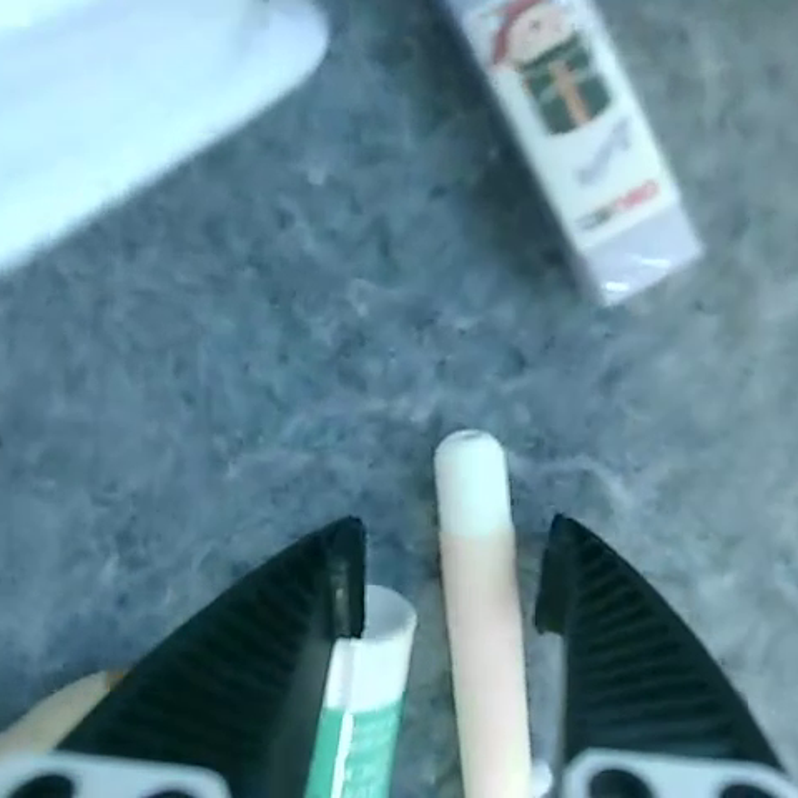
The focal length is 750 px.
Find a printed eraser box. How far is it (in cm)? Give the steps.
Pixel: (577, 140)
Edge pixels: (522, 153), (636, 95)
Apparent span = √((636 − 522)² + (153 − 95)²) = 128 px
Physical span ≈ 1.6 cm
Depth = focal length × physical span ÷ apparent span = 750 × 1.6 ÷ 128 = 9.4 cm
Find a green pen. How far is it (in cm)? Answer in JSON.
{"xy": [366, 707], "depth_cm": 11.6}
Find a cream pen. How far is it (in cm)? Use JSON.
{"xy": [477, 667], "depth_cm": 12.1}
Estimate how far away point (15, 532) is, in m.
0.123
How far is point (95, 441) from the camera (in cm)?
12.0
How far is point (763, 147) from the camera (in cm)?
11.3
